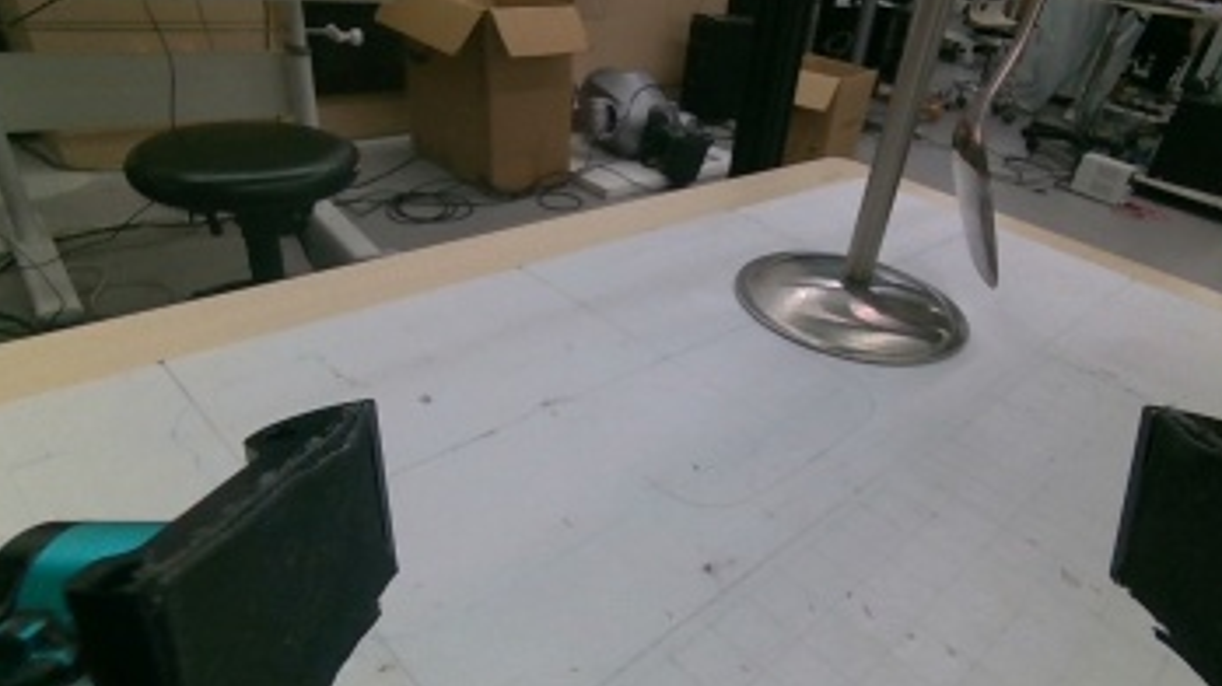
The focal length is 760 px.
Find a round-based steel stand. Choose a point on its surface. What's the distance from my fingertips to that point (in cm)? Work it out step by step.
Where the fingertips would meet: pixel (740, 442), depth ≈ 11.4 cm
Round-based steel stand: pixel (891, 323), depth ≈ 46.2 cm
Forward = object depth - fingertip depth = 46.2 - 11.4 = 34.8 cm
Right of the fingertips ≈ 12.1 cm
Down from the fingertips ≈ -4.9 cm
Straight-line distance = sqrt(forward^2 + right^2 + down^2) = sqrt(34.8^2 + 12.1^2 + (-4.9)^2) = 37.2 cm
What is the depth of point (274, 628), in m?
0.065
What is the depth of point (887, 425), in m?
0.380
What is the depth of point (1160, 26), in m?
3.525
